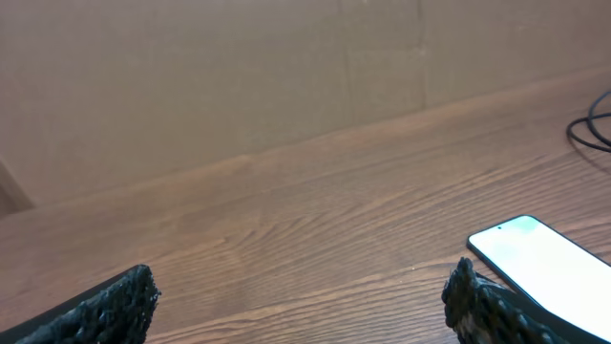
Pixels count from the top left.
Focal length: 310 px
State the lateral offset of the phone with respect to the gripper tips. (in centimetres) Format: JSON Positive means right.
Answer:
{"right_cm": 20.4}
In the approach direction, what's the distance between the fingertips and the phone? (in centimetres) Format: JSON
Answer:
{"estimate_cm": 13.4}
